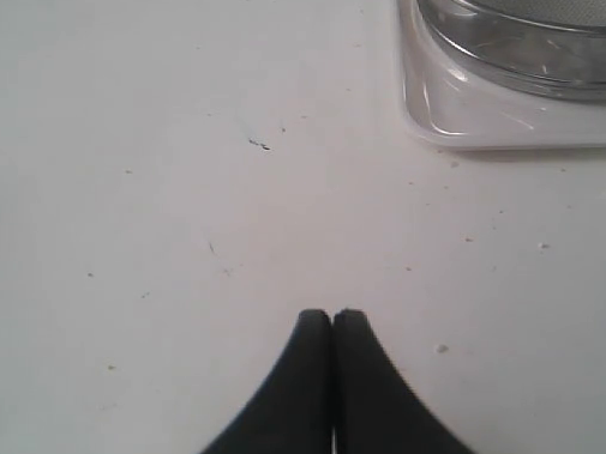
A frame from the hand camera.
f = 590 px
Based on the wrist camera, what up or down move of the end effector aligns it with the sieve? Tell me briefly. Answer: 50 millimetres up in the wrist view.
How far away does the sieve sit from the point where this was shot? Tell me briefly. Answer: Roughly 379 millimetres.
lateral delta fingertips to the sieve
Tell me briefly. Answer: Roughly 141 millimetres to the right for the sieve.
